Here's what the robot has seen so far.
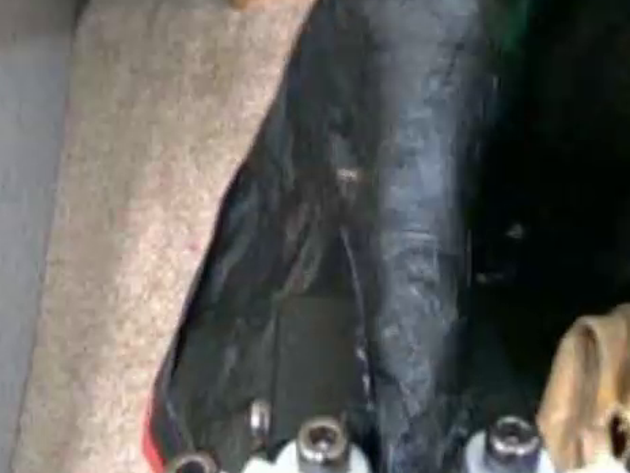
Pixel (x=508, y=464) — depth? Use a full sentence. Relative to the camera, pixel (x=508, y=464) sits at a depth of 3.6 inches.
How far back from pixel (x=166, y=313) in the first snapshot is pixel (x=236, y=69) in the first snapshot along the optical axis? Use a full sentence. The depth of pixel (x=236, y=69) in the first snapshot minus the depth of pixel (x=166, y=313) in the first snapshot comes out to 6.4 inches.
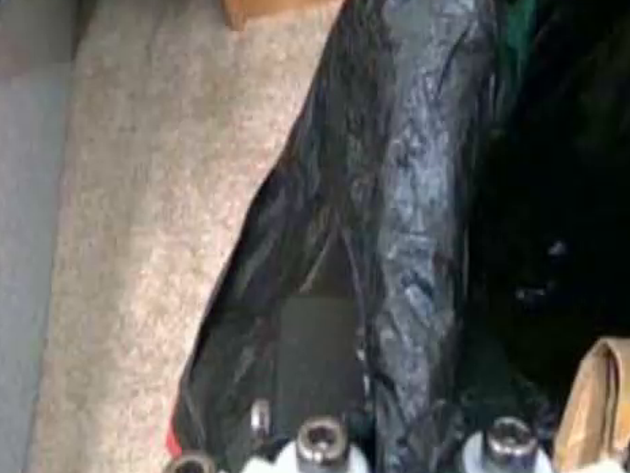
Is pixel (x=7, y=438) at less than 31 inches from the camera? yes
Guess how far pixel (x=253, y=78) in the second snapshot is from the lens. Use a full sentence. The distance from the camera to pixel (x=253, y=78) in the second snapshot is 28.0 inches.
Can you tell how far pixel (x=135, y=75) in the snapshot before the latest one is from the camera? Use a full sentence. Seen from the camera, pixel (x=135, y=75) in the snapshot before the latest one lies at a depth of 29.0 inches.
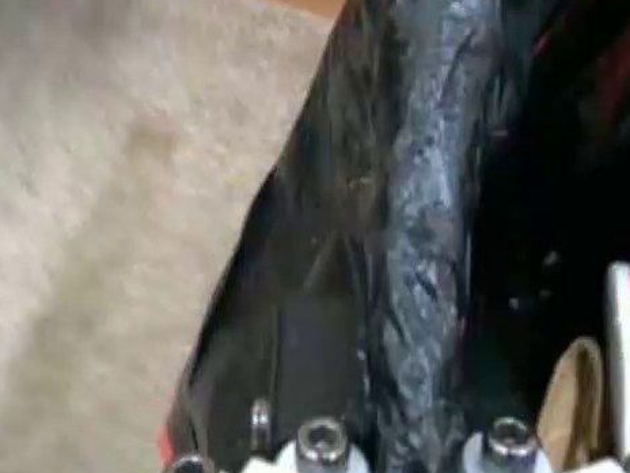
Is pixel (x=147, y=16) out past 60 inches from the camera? no
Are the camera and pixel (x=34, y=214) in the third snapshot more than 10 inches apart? yes
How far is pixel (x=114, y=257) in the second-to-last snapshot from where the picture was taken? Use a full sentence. The depth of pixel (x=114, y=257) in the second-to-last snapshot is 24.0 inches.
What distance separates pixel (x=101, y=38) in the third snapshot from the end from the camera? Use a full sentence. The camera is separated from pixel (x=101, y=38) in the third snapshot from the end by 31.3 inches.
